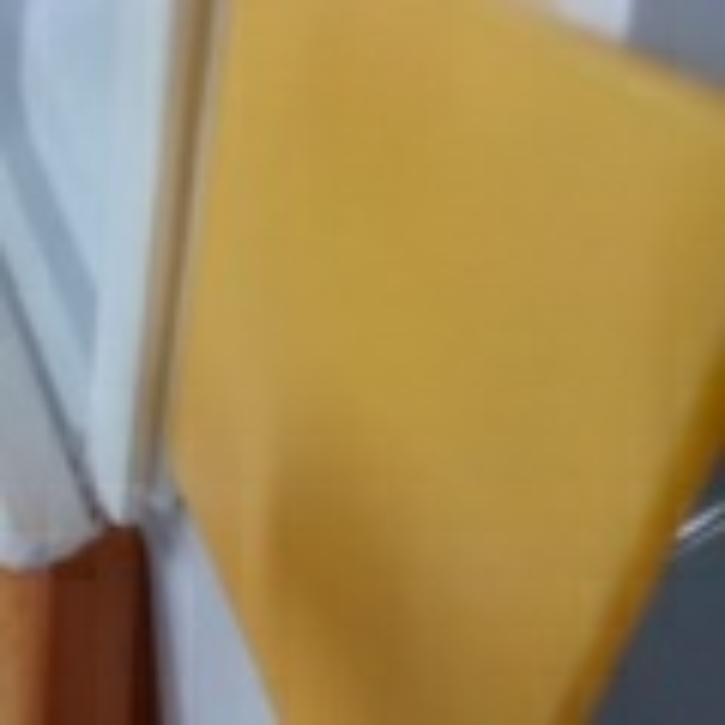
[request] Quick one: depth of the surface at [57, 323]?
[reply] approximately 4 inches
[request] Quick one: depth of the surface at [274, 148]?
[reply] approximately 3 inches
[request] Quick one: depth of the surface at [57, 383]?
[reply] approximately 4 inches
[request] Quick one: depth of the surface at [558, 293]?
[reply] approximately 2 inches
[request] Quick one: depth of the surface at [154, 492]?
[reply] approximately 5 inches
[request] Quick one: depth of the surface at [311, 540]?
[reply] approximately 3 inches
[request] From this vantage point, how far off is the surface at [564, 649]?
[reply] approximately 2 inches
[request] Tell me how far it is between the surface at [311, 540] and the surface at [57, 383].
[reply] approximately 2 inches
